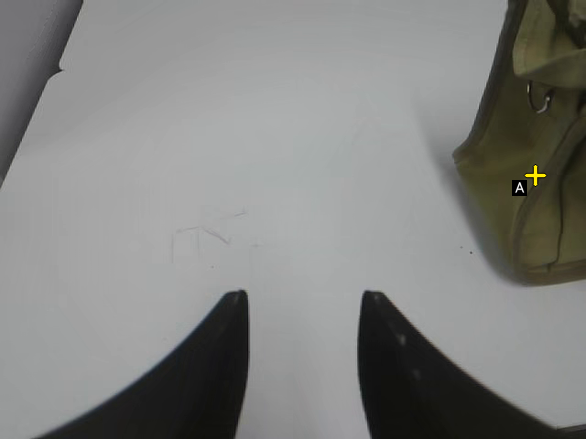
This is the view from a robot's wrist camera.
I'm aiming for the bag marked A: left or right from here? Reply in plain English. Right, judging by the image.
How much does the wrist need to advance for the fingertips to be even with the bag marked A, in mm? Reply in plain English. Approximately 190 mm.
